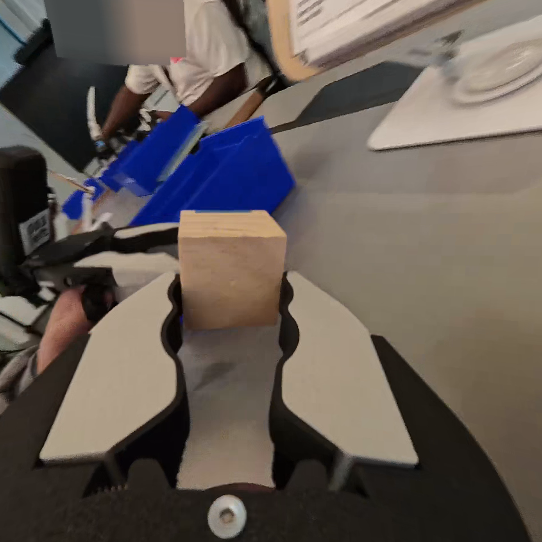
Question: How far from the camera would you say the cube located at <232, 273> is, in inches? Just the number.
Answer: 5

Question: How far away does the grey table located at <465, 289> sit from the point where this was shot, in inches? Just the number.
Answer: 9

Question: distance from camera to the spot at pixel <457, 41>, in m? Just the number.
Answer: 0.46

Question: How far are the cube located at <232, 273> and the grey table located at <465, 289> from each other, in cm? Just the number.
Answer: 19

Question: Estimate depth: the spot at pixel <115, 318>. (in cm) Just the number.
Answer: 9

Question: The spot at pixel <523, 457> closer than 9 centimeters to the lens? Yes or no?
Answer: No.

